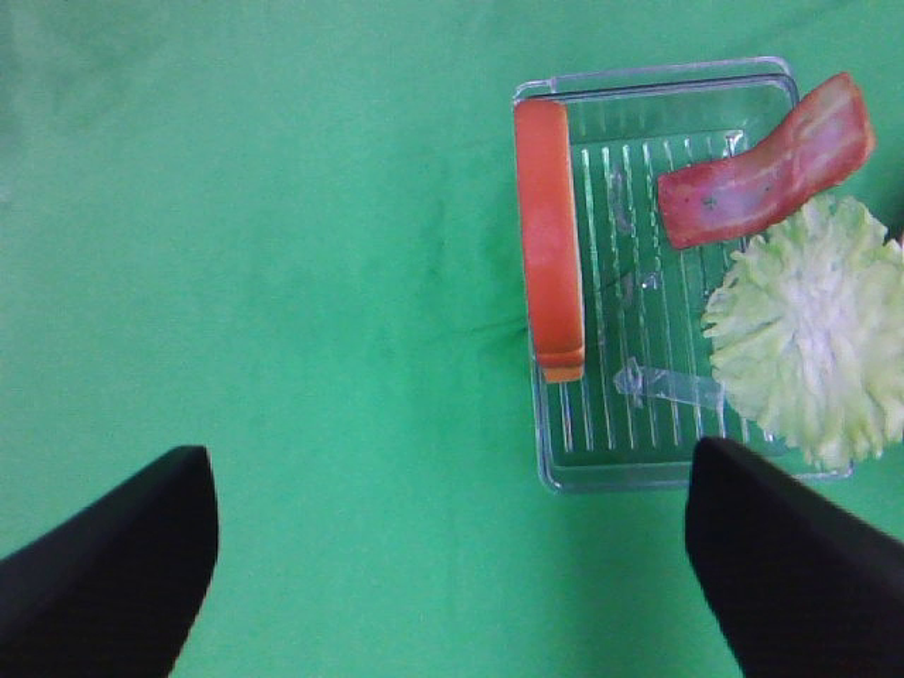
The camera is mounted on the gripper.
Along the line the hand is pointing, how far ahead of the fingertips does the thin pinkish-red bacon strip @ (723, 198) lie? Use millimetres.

264 millimetres

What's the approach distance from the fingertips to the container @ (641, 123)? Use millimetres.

278 millimetres

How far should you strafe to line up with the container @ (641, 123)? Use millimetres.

right 106 millimetres

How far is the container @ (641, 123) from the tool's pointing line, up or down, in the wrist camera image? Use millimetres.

up 32 millimetres

